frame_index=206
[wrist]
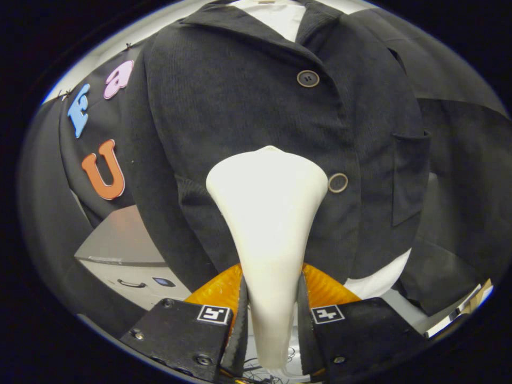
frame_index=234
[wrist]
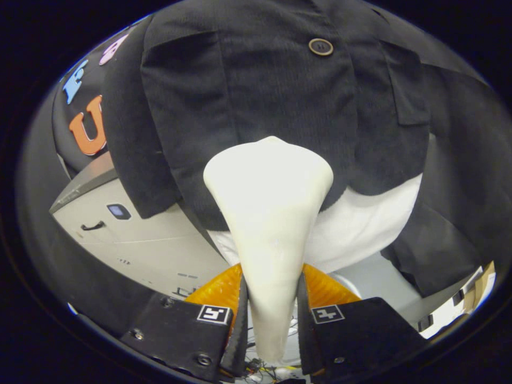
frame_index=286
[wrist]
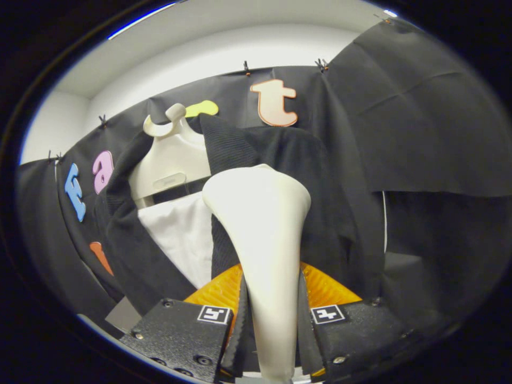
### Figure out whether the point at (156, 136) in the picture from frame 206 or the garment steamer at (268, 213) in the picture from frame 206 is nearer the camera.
the garment steamer at (268, 213) in the picture from frame 206

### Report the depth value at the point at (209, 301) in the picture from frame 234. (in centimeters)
~8 cm

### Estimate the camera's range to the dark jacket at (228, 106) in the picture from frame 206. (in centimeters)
~13 cm

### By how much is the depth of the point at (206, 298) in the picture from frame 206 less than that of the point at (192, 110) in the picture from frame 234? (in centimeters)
5 cm

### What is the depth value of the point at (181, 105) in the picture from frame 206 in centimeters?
~13 cm

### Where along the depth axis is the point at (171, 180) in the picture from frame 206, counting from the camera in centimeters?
~16 cm

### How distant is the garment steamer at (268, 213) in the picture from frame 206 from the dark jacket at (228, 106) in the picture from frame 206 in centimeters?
~11 cm

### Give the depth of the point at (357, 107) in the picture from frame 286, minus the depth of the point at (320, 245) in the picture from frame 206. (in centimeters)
34 cm

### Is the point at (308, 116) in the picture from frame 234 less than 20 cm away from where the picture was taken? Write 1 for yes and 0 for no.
1

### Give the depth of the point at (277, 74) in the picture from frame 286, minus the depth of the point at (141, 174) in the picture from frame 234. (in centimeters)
46 cm

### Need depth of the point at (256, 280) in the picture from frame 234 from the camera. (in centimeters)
~10 cm

